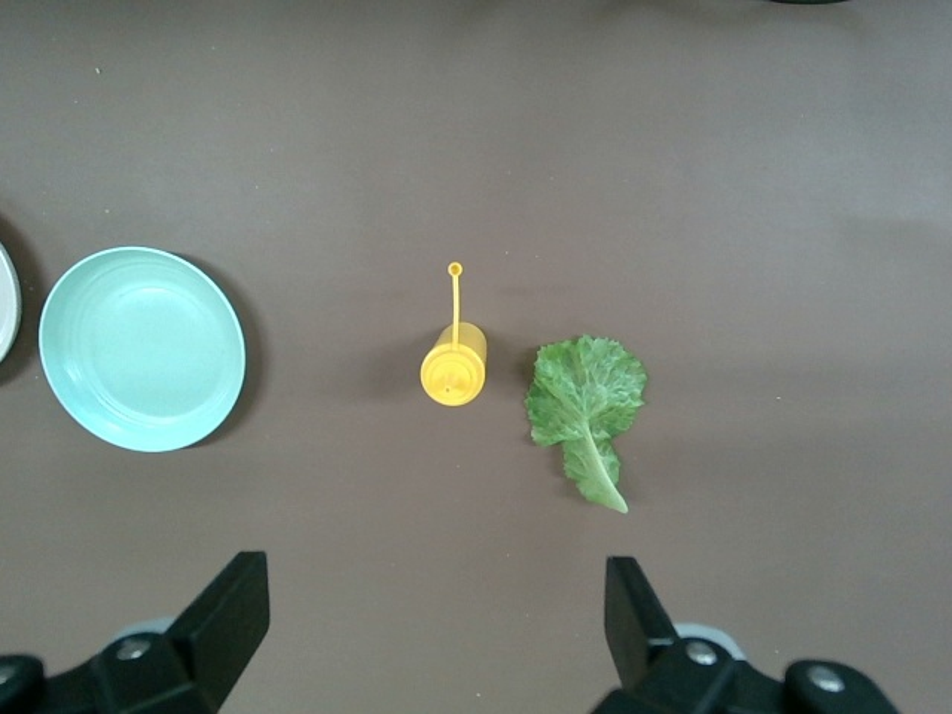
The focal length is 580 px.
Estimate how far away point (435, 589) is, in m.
0.608
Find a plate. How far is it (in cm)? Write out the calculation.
Pixel: (140, 333)
Endpoints: (66, 272), (217, 424)
Apparent size = √((217 − 66)² + (424 − 272)²) = 214 px
Physical size ≈ 19.8 cm
Depth = focal length × physical size / apparent size = 580 × 19.8 / 214 = 53.7 cm
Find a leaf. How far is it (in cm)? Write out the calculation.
Pixel: (583, 400)
Endpoints: (572, 479), (594, 337)
Apparent size = √((594 − 572)² + (479 − 337)²) = 144 px
Physical size ≈ 13.9 cm
Depth = focal length × physical size / apparent size = 580 × 13.9 / 144 = 56.0 cm
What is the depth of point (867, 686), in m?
0.095
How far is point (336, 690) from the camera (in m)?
0.632
